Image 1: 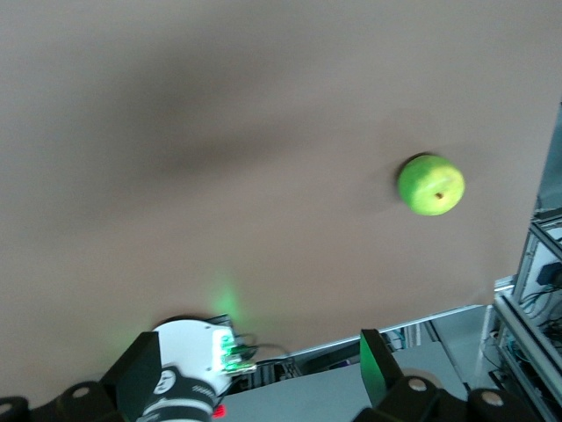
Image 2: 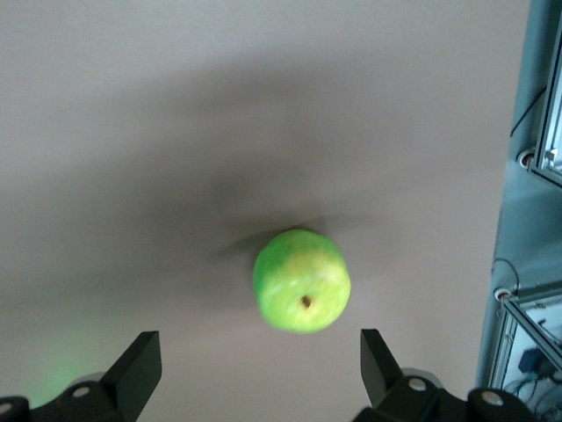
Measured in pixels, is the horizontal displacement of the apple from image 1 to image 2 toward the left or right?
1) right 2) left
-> 2
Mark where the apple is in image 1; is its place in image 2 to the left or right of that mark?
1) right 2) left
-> 2
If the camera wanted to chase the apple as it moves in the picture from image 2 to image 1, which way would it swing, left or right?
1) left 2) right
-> 2
